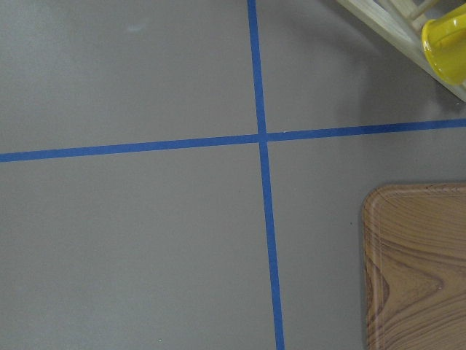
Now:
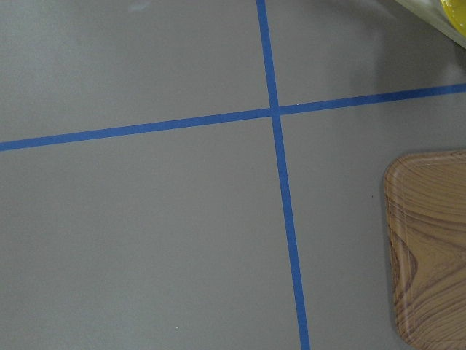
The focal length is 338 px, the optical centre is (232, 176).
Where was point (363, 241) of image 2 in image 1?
[340, 265]
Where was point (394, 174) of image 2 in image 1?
[372, 204]
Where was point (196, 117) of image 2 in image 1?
[187, 139]
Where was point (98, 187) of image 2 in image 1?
[88, 203]
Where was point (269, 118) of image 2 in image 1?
[257, 144]
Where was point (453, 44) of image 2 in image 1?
[435, 82]
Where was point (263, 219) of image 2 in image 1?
[246, 241]
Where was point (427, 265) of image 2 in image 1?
[398, 290]
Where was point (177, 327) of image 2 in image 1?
[159, 340]
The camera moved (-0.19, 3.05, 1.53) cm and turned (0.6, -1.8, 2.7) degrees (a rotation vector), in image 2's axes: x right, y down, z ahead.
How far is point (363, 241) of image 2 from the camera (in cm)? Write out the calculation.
Match in image 1: (340, 265)
Lens distortion: small
With the camera's turn undone = (340, 265) rotated by (-0.6, 1.8, -2.7) degrees = (356, 264)
Parallax in y = 264 - 241 = 23 px
Pixels from centre = 264 - 176 = 88 px
Depth = (focal length × move down - pixels from centre × move ahead) / parallax = (338 × 3.05 - 88 × 1.53) / 23 = (1030.9 - 134.64) / 23 = 896.26 / 23 = 39.0 cm
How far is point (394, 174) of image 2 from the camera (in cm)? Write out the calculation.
Match in image 1: (372, 204)
Lens distortion: small
With the camera's turn undone = (372, 204) rotated by (-0.6, 1.8, -2.7) degrees = (386, 201)
Parallax in y = 201 - 174 = 27 px
Pixels from centre = 201 - 176 = 25 px
Depth = (focal length × move down - pixels from centre × move ahead) / parallax = (338 × 3.05 - 25 × 1.53) / 27 = (1030.9 - 38.25) / 27 = 992.65 / 27 = 36.8 cm
